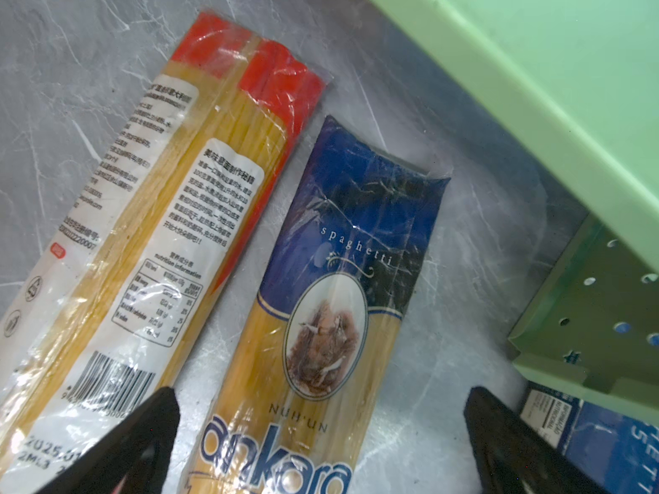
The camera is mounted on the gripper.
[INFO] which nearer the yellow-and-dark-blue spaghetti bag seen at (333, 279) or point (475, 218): The yellow-and-dark-blue spaghetti bag seen at (333, 279)
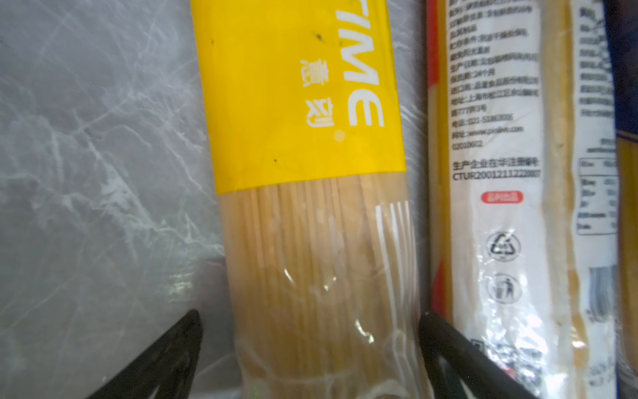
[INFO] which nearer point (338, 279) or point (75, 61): Point (338, 279)
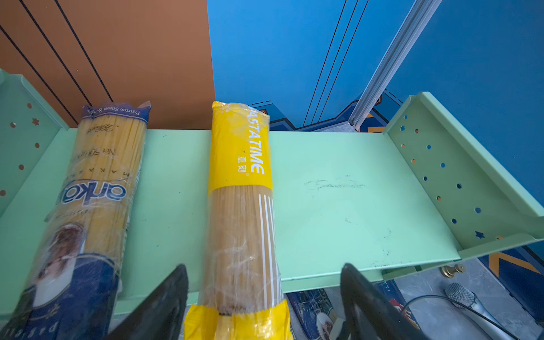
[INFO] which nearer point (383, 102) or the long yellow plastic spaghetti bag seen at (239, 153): The long yellow plastic spaghetti bag seen at (239, 153)
